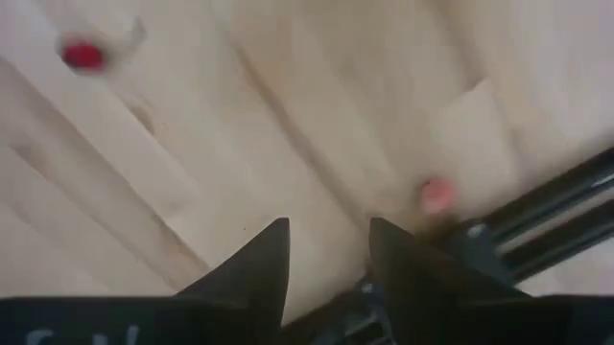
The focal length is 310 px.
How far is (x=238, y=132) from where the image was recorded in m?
0.243

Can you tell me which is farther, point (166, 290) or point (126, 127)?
point (166, 290)

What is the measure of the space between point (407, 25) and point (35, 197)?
12.56 inches

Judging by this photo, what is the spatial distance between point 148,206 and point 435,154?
0.806 feet

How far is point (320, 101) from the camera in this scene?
0.781ft

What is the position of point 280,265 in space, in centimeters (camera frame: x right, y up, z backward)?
(-0.6, -2.4, -8.1)

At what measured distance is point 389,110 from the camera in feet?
0.806

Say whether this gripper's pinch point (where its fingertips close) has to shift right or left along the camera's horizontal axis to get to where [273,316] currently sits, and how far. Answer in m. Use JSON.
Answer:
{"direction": "left", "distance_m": 0.018}

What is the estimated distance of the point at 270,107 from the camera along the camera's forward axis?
9.33 inches

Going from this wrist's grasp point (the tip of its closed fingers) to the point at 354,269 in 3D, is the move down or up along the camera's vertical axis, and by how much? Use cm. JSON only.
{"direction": "down", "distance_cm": 7.5}

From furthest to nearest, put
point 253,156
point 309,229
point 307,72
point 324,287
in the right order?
point 324,287 → point 309,229 → point 253,156 → point 307,72

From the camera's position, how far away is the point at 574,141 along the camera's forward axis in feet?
0.887

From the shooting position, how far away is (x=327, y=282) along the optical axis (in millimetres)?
309

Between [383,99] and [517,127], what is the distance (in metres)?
0.122

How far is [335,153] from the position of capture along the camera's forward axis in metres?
0.256

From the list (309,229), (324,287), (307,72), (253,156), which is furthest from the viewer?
(324,287)

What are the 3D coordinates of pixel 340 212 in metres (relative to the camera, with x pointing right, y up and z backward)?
(0.032, -0.033, -0.278)

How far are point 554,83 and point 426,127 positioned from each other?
0.356ft

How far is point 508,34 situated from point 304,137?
0.171 m

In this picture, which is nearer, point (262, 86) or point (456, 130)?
point (262, 86)

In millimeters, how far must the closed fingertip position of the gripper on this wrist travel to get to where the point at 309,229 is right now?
176

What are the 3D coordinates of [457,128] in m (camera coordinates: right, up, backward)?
(0.126, 0.038, -0.256)

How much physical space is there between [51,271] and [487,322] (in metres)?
0.351

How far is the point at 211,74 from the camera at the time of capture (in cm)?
22.4

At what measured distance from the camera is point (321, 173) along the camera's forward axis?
10.32 inches

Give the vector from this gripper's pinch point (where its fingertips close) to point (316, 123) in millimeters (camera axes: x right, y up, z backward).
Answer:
(-1, 59, -135)

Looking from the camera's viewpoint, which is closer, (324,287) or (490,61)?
(490,61)
